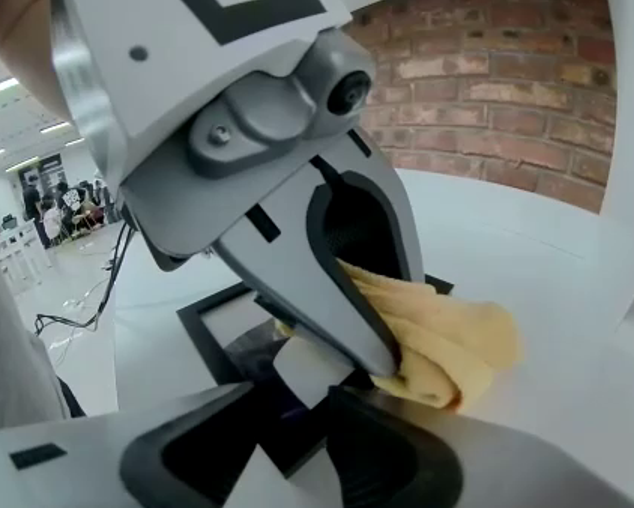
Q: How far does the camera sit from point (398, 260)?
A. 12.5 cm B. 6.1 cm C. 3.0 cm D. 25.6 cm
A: A
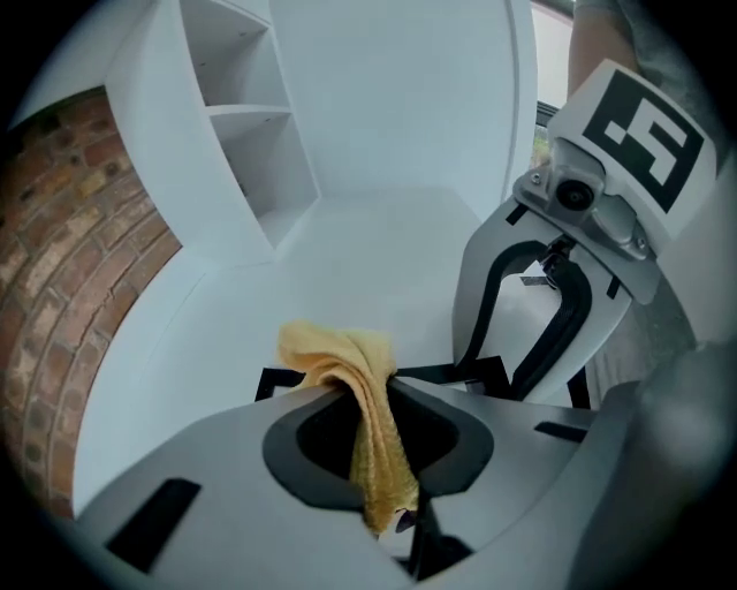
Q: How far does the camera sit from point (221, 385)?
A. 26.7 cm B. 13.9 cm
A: B
